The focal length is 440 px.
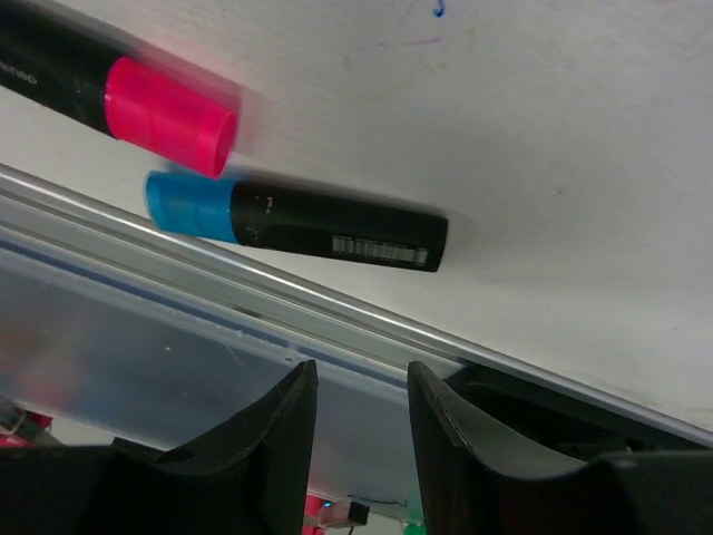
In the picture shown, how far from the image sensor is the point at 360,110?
0.122m

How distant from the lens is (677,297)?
0.509 ft

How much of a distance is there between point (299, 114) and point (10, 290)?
0.256 metres

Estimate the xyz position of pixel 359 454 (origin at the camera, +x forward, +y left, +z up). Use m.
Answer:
(0.417, 0.006, -0.171)

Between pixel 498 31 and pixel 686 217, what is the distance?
8.0 cm

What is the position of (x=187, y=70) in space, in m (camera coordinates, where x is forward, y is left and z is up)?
(0.124, 0.051, 0.058)

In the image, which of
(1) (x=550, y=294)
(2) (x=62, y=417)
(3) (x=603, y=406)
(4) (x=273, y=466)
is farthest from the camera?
(2) (x=62, y=417)

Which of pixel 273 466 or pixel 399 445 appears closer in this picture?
pixel 273 466

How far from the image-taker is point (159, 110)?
0.120 m

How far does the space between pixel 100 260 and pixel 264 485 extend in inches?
7.40

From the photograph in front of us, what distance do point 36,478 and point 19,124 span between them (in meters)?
0.172

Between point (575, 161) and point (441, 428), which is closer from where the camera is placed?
point (441, 428)

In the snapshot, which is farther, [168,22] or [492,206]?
[492,206]

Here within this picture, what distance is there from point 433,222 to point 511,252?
1.27 inches

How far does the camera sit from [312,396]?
13.0 centimetres

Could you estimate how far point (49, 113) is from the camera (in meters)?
0.149

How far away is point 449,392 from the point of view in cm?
11.0

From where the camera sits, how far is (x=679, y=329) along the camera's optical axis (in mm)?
169

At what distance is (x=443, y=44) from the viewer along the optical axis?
103mm

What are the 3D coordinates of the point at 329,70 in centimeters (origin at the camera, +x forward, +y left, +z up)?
(11.4, 1.0, 5.3)

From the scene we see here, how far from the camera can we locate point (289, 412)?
0.103m

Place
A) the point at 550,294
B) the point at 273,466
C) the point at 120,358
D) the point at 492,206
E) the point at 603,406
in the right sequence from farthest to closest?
the point at 120,358
the point at 603,406
the point at 550,294
the point at 492,206
the point at 273,466

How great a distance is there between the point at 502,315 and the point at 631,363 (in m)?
0.066
